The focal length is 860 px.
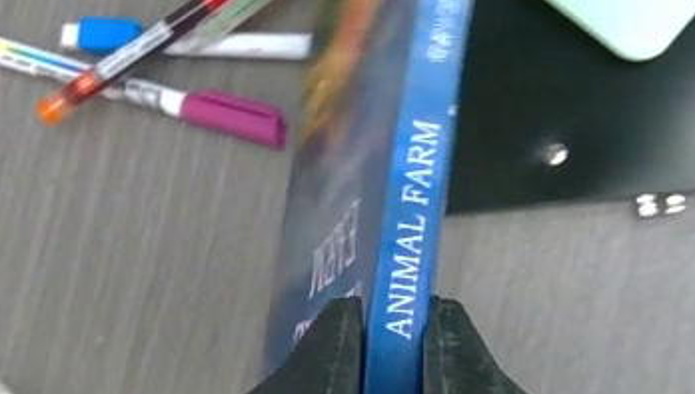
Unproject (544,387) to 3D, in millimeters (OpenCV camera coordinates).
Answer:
(72, 69, 312)

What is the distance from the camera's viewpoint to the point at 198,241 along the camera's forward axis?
0.341m

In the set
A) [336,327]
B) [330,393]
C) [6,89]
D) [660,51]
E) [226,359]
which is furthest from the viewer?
[6,89]

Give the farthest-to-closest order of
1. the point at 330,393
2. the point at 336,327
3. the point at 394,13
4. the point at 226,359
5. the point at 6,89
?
1. the point at 6,89
2. the point at 226,359
3. the point at 394,13
4. the point at 336,327
5. the point at 330,393

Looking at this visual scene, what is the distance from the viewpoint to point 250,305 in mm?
334

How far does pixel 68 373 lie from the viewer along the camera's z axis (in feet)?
1.126

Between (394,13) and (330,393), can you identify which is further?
(394,13)

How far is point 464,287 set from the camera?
0.321 m

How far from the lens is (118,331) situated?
0.342 m

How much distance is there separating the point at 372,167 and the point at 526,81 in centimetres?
19.1

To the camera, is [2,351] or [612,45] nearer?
[612,45]

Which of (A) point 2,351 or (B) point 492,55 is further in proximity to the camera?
(A) point 2,351

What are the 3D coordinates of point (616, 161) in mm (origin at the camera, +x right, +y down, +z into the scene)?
(98, -13, 308)

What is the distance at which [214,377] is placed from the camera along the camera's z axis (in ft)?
1.093

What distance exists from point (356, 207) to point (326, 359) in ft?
0.132

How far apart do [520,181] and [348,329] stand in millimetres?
200

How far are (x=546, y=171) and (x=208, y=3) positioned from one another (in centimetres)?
14.3

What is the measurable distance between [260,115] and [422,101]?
0.683ft

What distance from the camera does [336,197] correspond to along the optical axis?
6.45 inches

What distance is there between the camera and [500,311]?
31.8 cm

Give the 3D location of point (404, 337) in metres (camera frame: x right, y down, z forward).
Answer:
(0.008, 0.020, 0.122)

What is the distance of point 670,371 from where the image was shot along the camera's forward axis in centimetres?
30.5

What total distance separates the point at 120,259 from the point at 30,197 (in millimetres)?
47
